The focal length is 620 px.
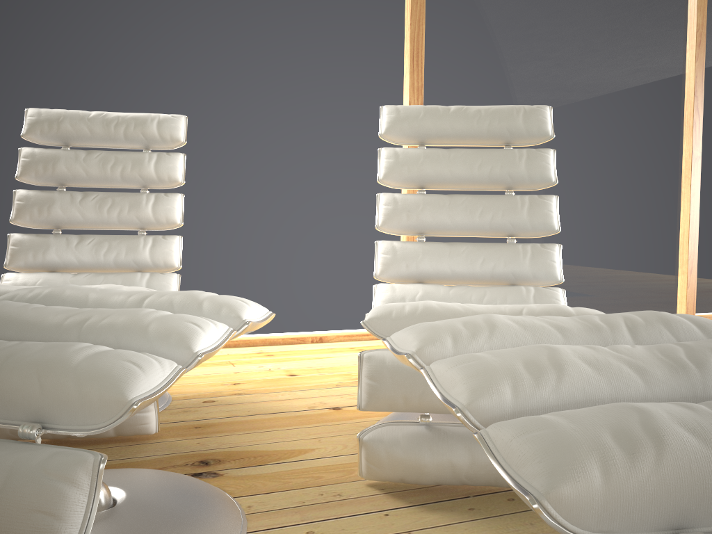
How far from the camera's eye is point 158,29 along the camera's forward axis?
104 inches

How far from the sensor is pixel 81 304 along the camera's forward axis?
3.79 ft

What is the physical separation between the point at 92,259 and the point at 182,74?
102 centimetres

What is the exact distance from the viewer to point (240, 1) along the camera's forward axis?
2762 mm

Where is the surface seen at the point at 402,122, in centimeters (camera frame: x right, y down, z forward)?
(15, -41, 201)

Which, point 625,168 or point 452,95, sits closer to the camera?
point 452,95

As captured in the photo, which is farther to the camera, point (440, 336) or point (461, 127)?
point (461, 127)

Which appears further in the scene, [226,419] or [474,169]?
[474,169]

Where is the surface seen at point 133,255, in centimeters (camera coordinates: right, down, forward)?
(-75, 2, 208)

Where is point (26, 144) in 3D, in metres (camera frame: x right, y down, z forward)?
(-1.33, -0.42, 2.49)

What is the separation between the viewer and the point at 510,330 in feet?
2.83

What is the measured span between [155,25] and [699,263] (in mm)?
3365

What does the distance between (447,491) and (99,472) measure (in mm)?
837

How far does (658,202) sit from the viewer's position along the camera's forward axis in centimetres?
366

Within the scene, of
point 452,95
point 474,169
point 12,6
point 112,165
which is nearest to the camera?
point 474,169

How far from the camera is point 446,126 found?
2.00m

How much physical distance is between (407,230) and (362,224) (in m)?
1.09

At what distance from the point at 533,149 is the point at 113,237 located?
1425 mm

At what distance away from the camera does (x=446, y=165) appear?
6.36 feet

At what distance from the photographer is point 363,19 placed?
2969 millimetres

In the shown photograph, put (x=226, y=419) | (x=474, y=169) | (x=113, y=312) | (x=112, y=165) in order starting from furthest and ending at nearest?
1. (x=112, y=165)
2. (x=474, y=169)
3. (x=226, y=419)
4. (x=113, y=312)

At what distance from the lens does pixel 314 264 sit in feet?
9.63

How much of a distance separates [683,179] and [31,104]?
3.52m
